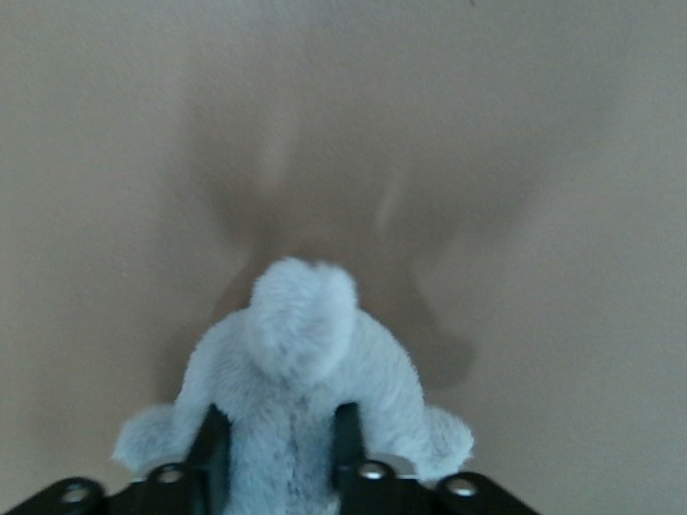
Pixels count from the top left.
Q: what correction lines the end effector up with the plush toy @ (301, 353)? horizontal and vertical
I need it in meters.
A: I'd say 0.01 meters to the right and 0.03 meters up.
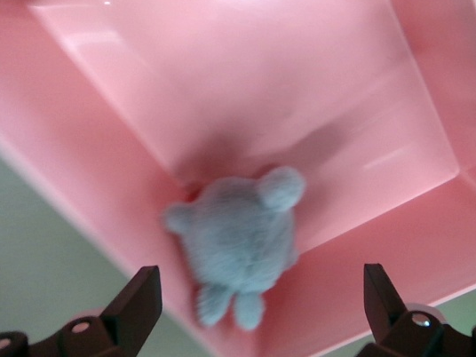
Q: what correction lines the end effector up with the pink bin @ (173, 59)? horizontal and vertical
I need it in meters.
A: I'd say 0.07 meters to the left and 0.11 meters up.
